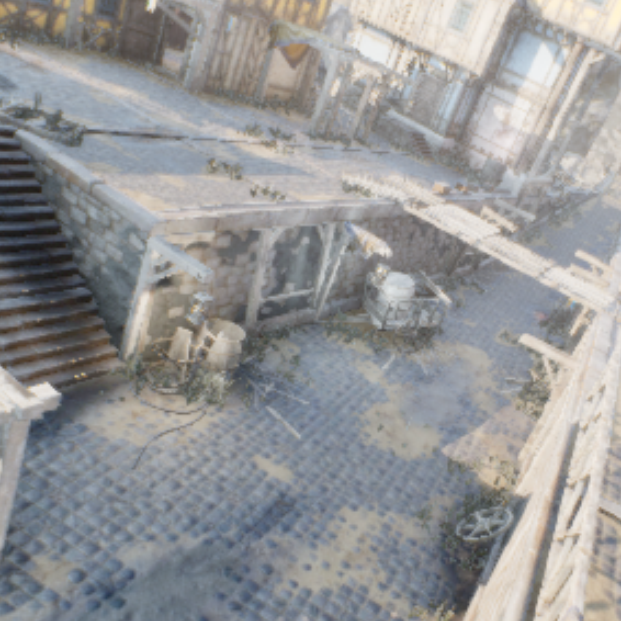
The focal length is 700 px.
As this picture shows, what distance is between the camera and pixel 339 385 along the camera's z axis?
1736cm

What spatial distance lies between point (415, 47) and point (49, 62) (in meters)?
15.3

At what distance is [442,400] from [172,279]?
7778 millimetres

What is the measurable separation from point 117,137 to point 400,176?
435 inches

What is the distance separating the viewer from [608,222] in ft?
131

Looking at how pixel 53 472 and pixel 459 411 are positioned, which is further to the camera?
pixel 459 411

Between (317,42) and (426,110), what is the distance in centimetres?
802

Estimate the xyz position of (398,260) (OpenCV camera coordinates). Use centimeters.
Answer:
(305, -167, 2348)

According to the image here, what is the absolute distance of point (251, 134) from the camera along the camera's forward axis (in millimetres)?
22404

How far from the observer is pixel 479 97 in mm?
31090

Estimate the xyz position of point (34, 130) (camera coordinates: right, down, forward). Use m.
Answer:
(-5.53, -3.65, 15.52)

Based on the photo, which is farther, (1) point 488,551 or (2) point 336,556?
(1) point 488,551

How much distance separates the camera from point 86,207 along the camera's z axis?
14.8 m

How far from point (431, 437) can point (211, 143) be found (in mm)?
10088

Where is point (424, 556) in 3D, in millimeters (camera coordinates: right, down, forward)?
(2165, 4587, 12707)

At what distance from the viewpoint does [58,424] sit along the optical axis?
12.9 meters

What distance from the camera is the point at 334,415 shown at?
16043 mm

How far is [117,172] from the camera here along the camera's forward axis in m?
15.5

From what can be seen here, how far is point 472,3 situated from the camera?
29635mm

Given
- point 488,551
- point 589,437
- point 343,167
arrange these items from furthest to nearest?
point 343,167, point 488,551, point 589,437

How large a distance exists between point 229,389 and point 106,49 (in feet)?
50.6

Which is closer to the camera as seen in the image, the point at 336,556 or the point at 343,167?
the point at 336,556

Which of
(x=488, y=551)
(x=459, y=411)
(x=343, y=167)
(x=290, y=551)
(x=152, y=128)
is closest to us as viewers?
(x=290, y=551)
